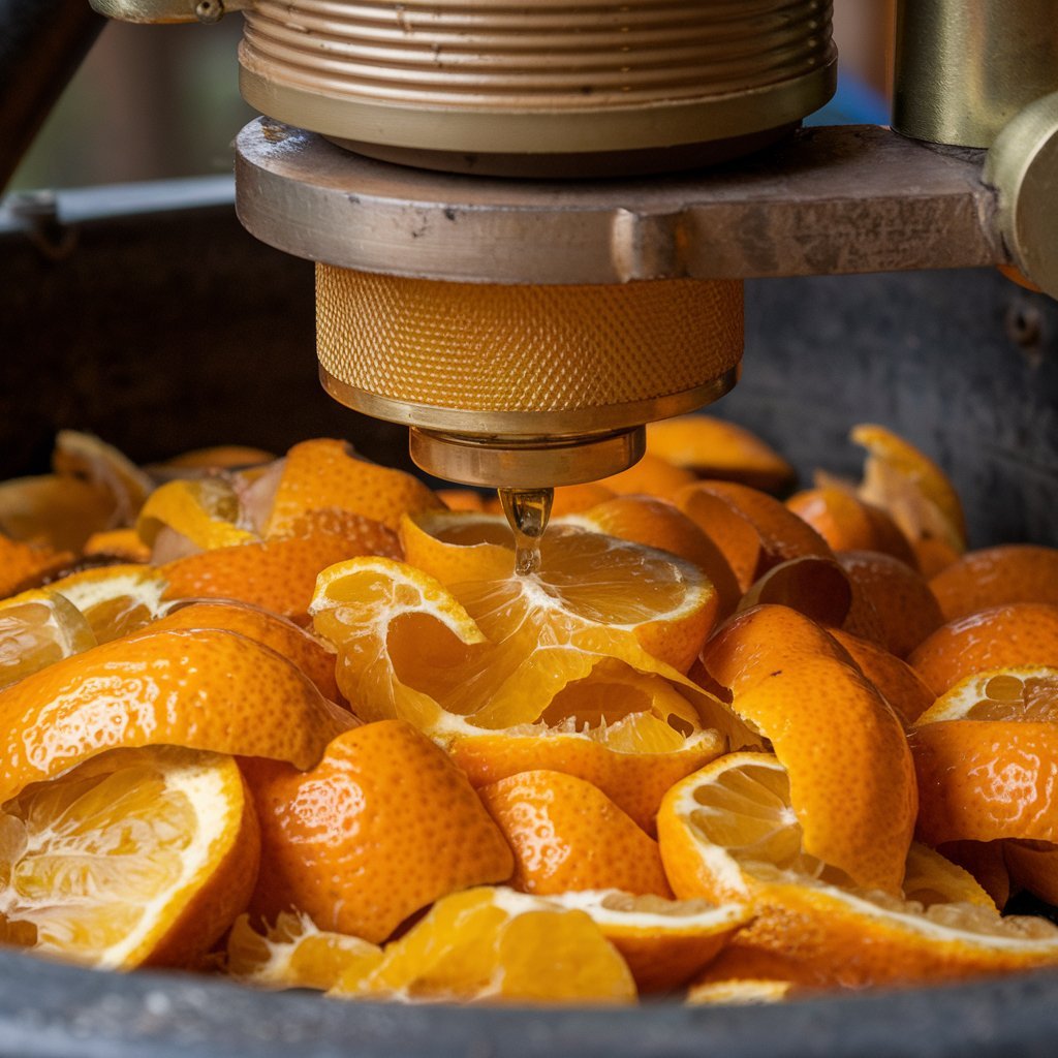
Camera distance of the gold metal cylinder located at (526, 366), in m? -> approx. 0.440 metres
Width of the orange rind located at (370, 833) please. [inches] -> approx. 1.7 inches
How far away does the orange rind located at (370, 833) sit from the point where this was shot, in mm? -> approx. 448 millimetres
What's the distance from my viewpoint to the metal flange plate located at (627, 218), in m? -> approx. 0.417 metres
